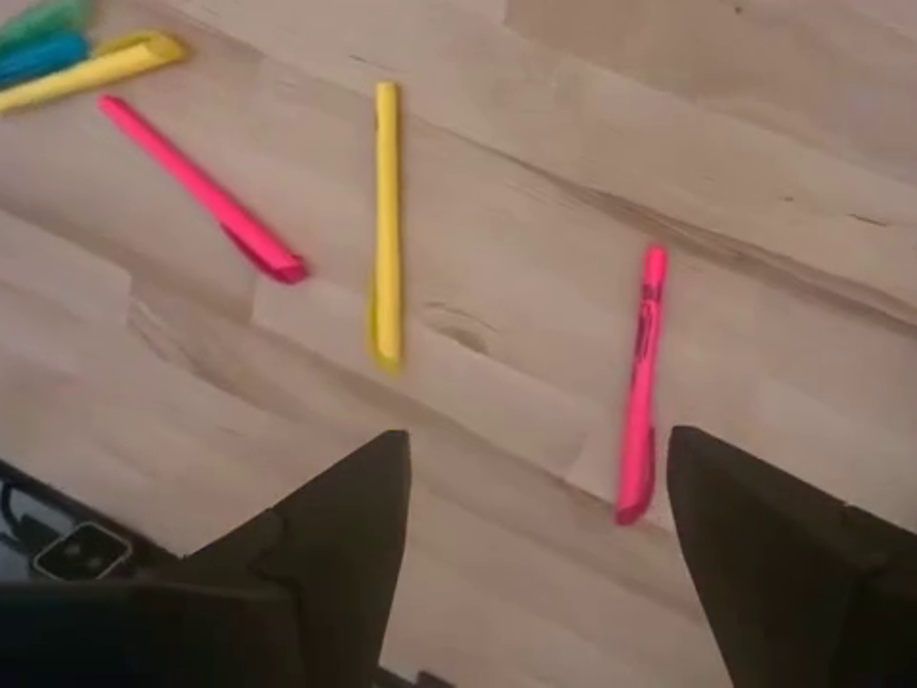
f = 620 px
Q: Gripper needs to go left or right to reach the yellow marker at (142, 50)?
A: Left, that's it.
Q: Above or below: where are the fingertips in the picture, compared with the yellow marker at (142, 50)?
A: In the picture, the fingertips are below the yellow marker at (142, 50).
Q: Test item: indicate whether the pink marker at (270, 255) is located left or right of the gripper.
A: Pretty sure it's left.
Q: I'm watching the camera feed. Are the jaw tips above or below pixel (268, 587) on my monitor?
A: The jaw tips appear above pixel (268, 587) in the photo.
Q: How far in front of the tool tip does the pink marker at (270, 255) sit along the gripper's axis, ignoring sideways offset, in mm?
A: 211 mm from the fingertips.
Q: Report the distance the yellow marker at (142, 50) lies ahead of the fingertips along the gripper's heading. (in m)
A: Approximately 0.22 m.
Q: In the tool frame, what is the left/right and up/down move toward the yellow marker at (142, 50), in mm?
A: Shift 172 mm left and 86 mm up.
